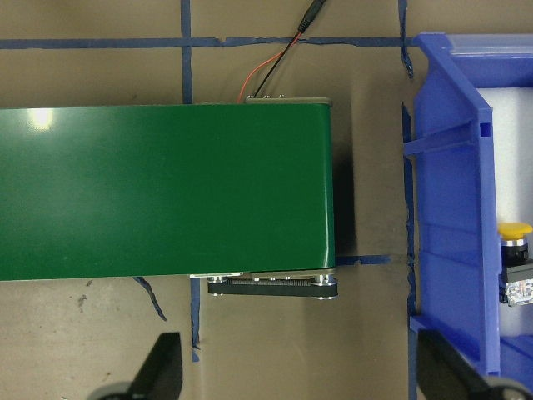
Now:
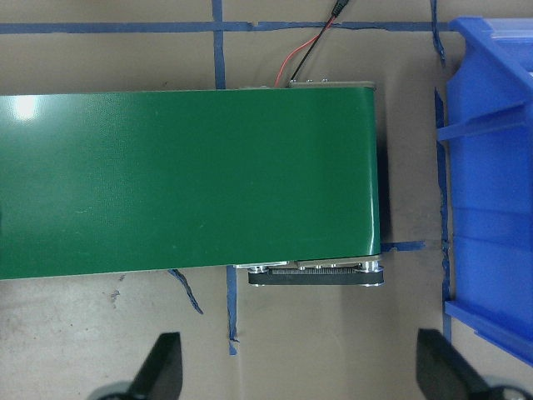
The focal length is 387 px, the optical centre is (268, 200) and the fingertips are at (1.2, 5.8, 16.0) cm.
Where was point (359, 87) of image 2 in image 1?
[315, 103]
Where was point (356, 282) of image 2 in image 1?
[311, 295]
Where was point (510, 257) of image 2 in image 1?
[465, 275]
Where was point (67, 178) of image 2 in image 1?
[46, 188]
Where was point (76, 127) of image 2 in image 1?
[52, 140]
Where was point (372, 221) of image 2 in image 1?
[327, 235]
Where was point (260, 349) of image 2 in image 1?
[222, 357]
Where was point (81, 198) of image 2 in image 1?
[58, 207]
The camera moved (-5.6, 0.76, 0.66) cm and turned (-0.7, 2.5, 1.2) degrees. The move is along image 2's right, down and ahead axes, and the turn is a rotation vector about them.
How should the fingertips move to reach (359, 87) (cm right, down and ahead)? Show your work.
Same point in image 1: (315, 103)
Lens distortion: small
Without the rotation = (315, 103) rotated by (0.7, -2.5, -1.2) degrees = (296, 98)
Disparity in x = 296 - 359 = -63 px
Pixels from centre = 296 - 268 = 28 px
Depth = (focal length × move right - pixels from centre × move ahead) / disparity = (387 × (-5.6) - 28 × 0.66) / (-63) = (-2167.2 - 18.48) / (-63) = -2185.68 / (-63) = 34.7 cm
Right of the camera = (x - centre x) × depth / focal length = (359 - 268) × 34.7 / 387 = 8.2 cm
Down from the camera = (y - centre y) × depth / focal length = (87 - 200) × 34.7 / 387 = -10.1 cm
From the fingertips = (right, down, depth) - fingertips = (8.2, -10.1, 34.7) - (1.2, 5.8, 16.0) = (7.0, -15.9, 18.7) cm
If I closed now, would that point be between the fingertips? no
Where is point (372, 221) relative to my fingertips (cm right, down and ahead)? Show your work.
Same point in image 1: (327, 235)
Lens distortion: small
Without the rotation = (327, 235) rotated by (0.7, -2.5, -1.2) degrees = (310, 229)
Disparity in x = 310 - 372 = -62 px
Pixels from centre = 310 - 268 = 42 px
Depth = (focal length × move right - pixels from centre × move ahead) / disparity = (387 × (-5.6) - 42 × 0.66) / (-62) = (-2167.2 - 27.72) / (-62) = -2194.92 / (-62) = 35.4 cm
Right of the camera = (x - centre x) × depth / focal length = (372 - 268) × 35.4 / 387 = 9.5 cm
Down from the camera = (y - centre y) × depth / focal length = (221 - 200) × 35.4 / 387 = 1.9 cm
From the fingertips = (right, down, depth) - fingertips = (9.5, 1.9, 35.4) - (1.2, 5.8, 16.0) = (8.3, -3.9, 19.4) cm
If I closed now, would that point be between the fingertips? no
